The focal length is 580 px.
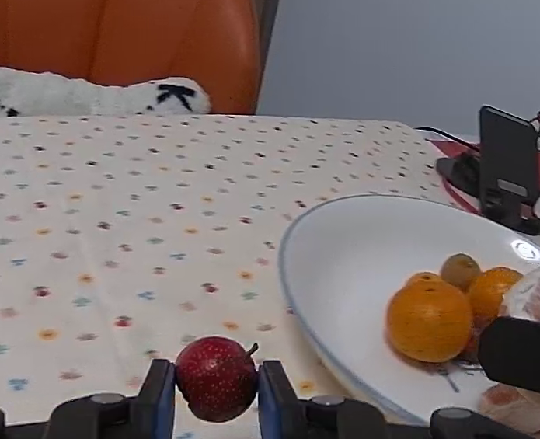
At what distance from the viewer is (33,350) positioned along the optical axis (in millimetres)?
233

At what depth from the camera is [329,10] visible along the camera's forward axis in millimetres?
1553

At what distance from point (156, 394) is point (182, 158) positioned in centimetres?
33.6

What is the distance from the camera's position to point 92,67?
77.8 cm

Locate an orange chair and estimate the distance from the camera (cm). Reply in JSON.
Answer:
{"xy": [102, 14], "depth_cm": 76.0}

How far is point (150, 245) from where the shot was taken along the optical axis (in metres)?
0.33

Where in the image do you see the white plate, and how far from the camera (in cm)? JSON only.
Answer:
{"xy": [350, 247], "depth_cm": 32.6}

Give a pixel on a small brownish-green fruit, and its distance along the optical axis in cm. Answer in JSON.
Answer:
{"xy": [461, 269], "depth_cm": 32.2}

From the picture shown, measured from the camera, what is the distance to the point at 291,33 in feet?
5.67

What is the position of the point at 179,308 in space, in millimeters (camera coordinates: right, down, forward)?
(-44, 44, 281)

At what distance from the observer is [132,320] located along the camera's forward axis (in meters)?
0.27

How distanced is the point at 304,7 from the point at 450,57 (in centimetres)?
62.0

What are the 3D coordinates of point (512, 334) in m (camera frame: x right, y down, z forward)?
(0.067, 0.031, 0.147)

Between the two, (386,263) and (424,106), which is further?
(424,106)

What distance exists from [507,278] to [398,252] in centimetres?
7.2

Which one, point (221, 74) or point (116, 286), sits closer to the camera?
point (116, 286)

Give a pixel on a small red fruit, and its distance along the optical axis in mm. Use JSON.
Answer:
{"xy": [216, 379], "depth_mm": 146}

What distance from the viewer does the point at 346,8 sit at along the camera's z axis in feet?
4.87

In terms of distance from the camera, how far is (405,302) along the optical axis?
267 mm

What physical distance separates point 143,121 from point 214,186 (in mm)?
123

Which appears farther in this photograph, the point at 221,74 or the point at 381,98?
the point at 381,98
